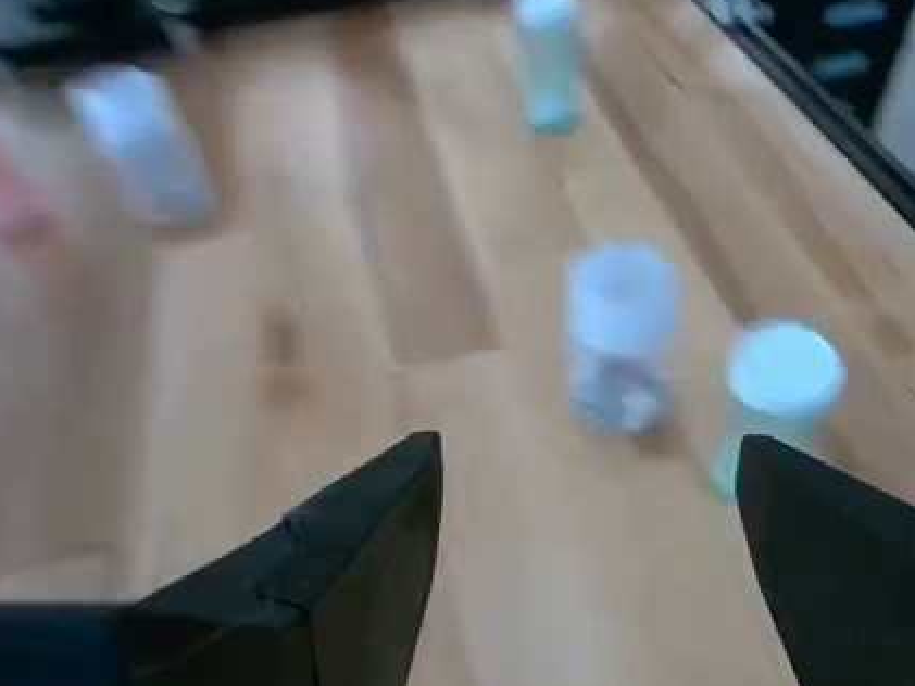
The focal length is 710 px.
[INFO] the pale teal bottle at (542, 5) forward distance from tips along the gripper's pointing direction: 9.7 inches
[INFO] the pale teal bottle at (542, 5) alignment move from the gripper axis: 0.4 inches to the left / 3.6 inches up
